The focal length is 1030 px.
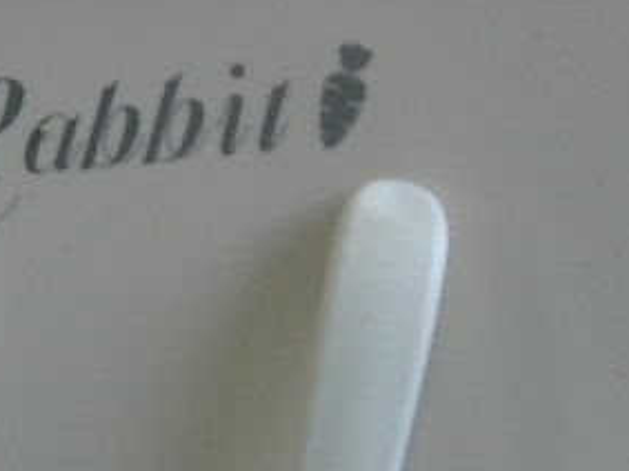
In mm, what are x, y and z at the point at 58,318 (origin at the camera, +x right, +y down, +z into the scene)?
(-44, 15, 177)

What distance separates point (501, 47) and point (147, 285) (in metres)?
0.070

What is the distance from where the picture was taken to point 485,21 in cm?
16.4

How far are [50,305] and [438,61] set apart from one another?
78 mm

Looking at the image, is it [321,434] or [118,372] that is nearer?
[321,434]

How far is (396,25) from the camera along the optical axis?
0.545 feet

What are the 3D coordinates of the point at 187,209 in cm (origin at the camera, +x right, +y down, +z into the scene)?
(-2.1, -0.4, 17.3)

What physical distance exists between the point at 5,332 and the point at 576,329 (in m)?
0.095

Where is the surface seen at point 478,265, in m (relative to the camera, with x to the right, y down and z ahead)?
(0.026, 0.005, 0.165)

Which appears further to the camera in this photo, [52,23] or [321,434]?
[52,23]

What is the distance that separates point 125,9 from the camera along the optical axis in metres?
0.173

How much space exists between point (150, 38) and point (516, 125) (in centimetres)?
6.2

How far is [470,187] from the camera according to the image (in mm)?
165

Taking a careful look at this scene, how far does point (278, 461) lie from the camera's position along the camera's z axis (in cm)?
17.1

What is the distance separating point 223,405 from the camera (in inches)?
6.79

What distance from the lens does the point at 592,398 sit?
163mm

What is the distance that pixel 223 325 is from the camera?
0.172 meters

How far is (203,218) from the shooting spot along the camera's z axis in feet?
0.565

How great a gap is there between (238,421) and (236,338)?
1.4cm

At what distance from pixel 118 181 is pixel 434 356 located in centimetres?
6.0
